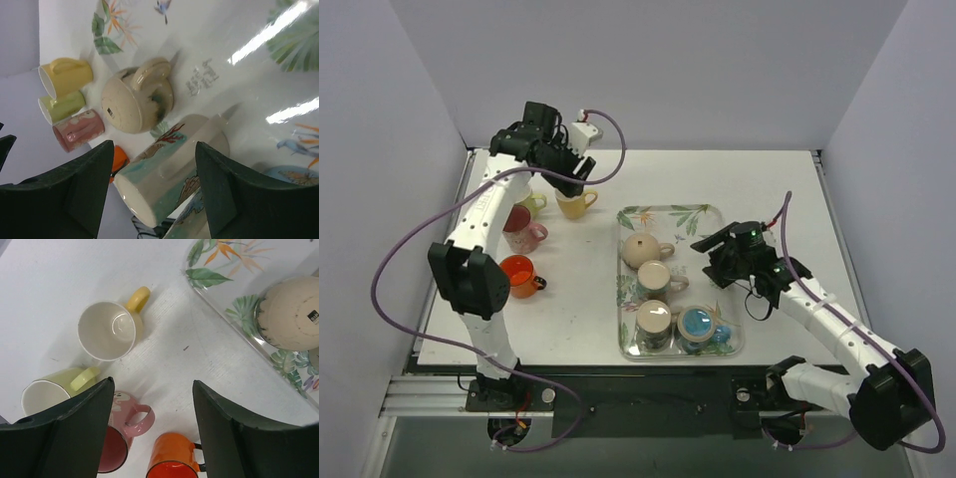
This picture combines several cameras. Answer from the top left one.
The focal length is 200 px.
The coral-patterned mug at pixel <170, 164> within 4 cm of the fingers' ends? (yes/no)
No.
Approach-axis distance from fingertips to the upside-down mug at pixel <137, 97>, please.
10.8 cm from the fingertips.
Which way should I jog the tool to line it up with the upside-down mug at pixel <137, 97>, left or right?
Left, as far as I can tell.
